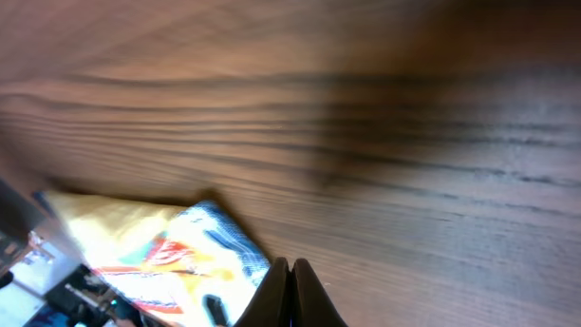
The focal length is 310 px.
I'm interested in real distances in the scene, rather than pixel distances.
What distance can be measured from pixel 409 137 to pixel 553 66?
2.8 centimetres

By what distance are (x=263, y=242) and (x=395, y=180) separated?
8.3 cm

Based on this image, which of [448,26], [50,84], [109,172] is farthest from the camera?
[109,172]

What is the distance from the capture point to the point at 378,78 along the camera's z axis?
64 mm

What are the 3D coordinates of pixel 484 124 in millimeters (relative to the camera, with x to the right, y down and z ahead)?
(38, -8, 60)

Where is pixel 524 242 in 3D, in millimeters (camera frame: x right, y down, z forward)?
(58, 20, 76)

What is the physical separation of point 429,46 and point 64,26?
11.3cm

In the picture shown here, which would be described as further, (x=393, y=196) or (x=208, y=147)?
(x=208, y=147)

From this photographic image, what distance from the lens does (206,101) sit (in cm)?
9.4

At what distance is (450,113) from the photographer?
0.062m

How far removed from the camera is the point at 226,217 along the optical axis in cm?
13.9

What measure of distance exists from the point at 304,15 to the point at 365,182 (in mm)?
47

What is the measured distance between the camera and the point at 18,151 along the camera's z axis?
0.786ft

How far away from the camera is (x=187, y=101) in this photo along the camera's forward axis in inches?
3.87

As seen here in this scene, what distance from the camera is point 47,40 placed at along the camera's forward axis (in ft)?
0.366

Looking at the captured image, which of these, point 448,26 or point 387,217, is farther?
point 387,217

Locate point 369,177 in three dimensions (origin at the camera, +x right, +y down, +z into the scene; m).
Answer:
(0.022, 0.004, 0.085)

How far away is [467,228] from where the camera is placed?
0.081 meters

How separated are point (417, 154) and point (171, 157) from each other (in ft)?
0.321

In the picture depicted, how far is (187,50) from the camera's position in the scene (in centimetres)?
8.3

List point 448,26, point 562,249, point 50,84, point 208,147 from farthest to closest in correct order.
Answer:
point 50,84 > point 208,147 > point 562,249 > point 448,26

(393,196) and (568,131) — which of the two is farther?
(393,196)
